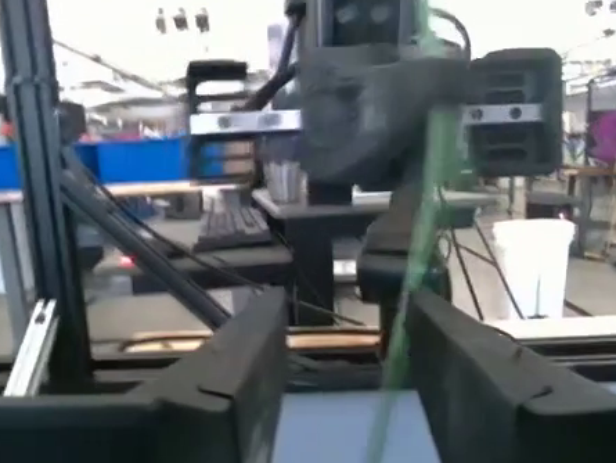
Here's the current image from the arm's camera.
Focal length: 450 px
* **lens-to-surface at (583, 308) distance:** 3106 mm
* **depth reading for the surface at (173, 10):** 3392 mm
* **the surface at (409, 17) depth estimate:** 227 mm
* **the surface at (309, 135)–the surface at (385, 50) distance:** 50 mm
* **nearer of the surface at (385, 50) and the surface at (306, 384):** the surface at (385, 50)
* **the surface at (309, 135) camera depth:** 205 mm
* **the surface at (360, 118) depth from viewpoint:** 192 mm
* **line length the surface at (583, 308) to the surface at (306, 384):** 3289 mm
